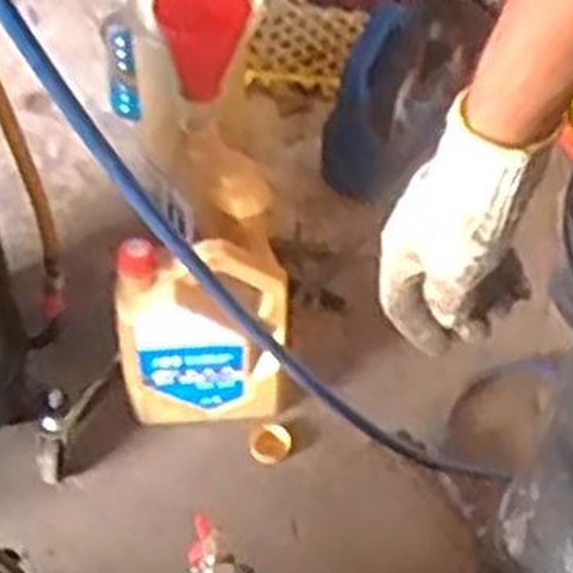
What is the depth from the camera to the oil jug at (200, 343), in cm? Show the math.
Opposite edges: (205, 239), (205, 424)
Physical span across the line of sight ~ 23.8 cm
Apparent span = 424 - 239 = 185 px
Focal length ~ 1140 px
Distance from the camera = focal length * physical span / apparent span = 1140 * 23.8 / 185 = 146.7 cm
